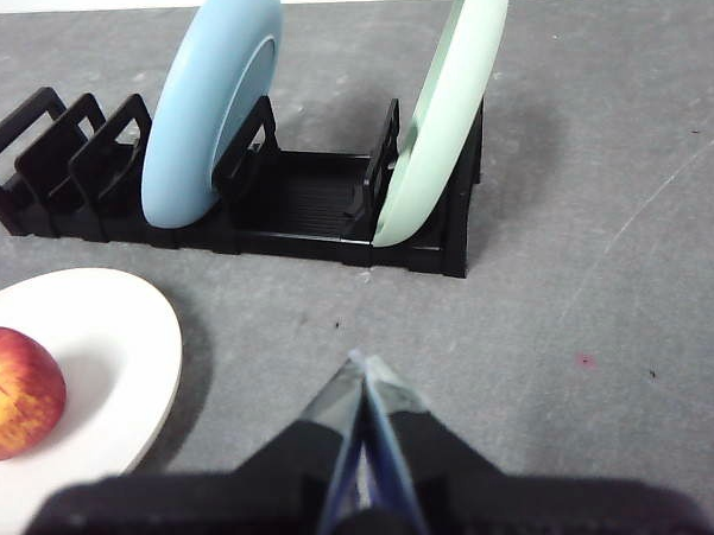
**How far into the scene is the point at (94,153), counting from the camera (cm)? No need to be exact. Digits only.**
43

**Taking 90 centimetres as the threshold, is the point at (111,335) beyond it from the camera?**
nope

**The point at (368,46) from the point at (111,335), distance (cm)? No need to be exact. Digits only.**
44

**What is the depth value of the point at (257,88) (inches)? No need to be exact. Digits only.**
16

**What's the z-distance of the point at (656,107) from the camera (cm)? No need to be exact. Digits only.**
48

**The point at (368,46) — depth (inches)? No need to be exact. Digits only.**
25

